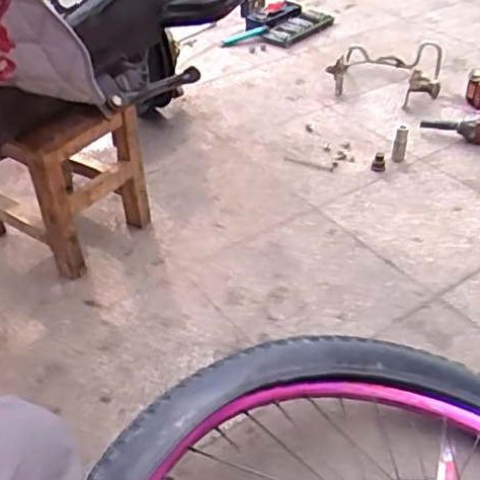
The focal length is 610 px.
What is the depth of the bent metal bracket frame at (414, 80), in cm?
155.4
